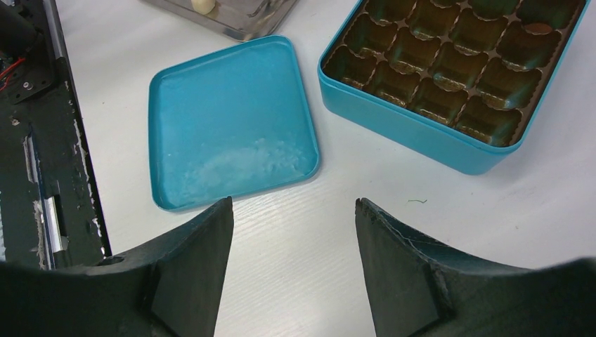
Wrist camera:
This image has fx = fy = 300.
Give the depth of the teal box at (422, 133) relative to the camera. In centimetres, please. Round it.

Looks like 26 centimetres.

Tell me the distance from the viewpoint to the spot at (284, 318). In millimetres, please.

Approximately 275 millimetres.

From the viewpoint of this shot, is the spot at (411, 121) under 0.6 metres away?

Yes.

